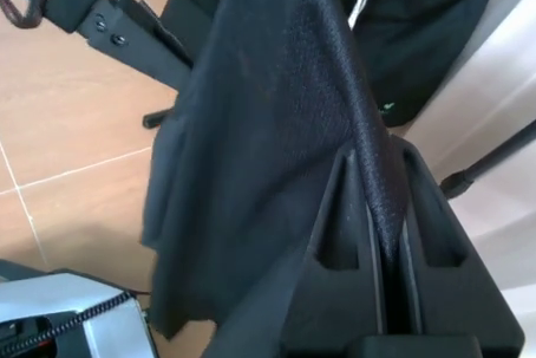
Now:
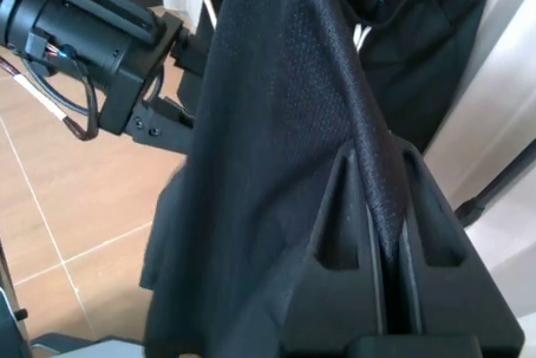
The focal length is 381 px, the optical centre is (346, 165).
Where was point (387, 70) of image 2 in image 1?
[391, 26]
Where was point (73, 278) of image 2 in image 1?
[28, 205]
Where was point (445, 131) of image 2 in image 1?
[439, 101]
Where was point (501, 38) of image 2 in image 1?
[514, 9]
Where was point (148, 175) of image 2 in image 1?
[120, 108]
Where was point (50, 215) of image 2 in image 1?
[5, 136]
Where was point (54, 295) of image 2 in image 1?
[6, 221]
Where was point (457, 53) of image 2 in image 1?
[466, 19]
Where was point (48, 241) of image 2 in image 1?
[2, 164]
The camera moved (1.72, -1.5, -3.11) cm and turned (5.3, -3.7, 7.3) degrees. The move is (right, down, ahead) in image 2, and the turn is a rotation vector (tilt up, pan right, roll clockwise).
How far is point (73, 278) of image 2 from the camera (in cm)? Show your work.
In image 1: (28, 205)
Lens distortion: too large to triangulate
Depth ≈ 102.3 cm
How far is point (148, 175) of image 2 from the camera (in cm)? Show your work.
In image 1: (120, 108)
Lens distortion: small
Without the rotation = (120, 108) rotated by (-5.3, 3.7, -7.3) degrees = (150, 171)
Shift in y = 171 − 175 = -4 px, too small to triangulate
Depth ≈ 127.4 cm
